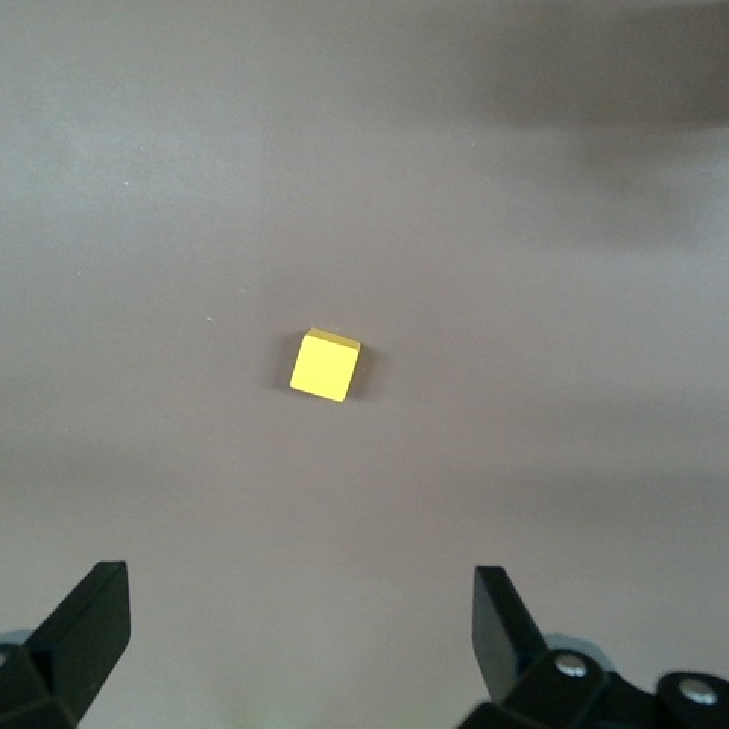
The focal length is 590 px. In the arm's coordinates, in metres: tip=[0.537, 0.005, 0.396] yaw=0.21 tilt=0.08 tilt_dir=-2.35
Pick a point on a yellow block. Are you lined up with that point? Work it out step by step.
Yellow block: at (322, 372)
Spot straight below the gripper: (359, 361)
Gap right in the picture ~ -0.030 m
Gap up in the picture ~ -0.003 m
Picture right, in the arm's axes = (cos(yaw), sin(yaw)) = (cos(0.21), sin(0.21)) = (0.978, 0.208)
Picture up, in the arm's axes = (-sin(yaw), cos(yaw)) = (-0.208, 0.978)
Move = gap right * picture right + gap up * picture up = -0.030 * (0.978, 0.208) + (-0.003) * (-0.208, 0.978) = (-0.029, -0.009) m
New position = tip + move = (0.537, 0.005) + (-0.029, -0.009) = (0.508, -0.004) m
Length of the move = sqrt((-0.029)**2 + (-0.009)**2) = 0.030 m
Lined up (within 0.02 m)? 0.030 >= 0.02, so no
